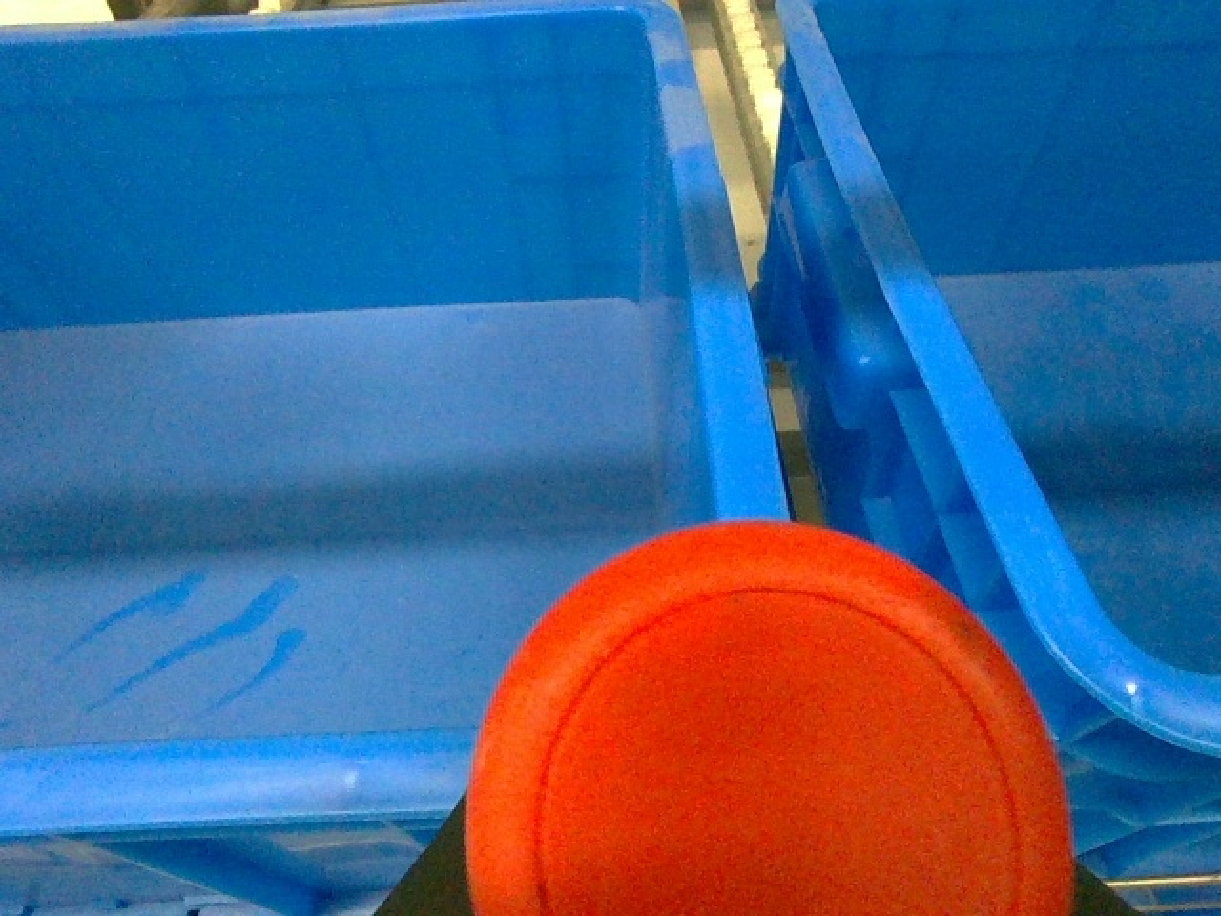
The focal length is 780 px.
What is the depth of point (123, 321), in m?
0.43
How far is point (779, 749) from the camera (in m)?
0.07
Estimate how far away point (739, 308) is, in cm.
20.2
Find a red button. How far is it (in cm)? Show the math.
Location: (767, 733)
Opposite edges: (485, 718), (1042, 718)
Apparent size = 1042 - 485 = 557 px
True size ≈ 5.1 cm
Distance = focal length · true size / apparent size = 780 · 5.1 / 557 = 7.1 cm
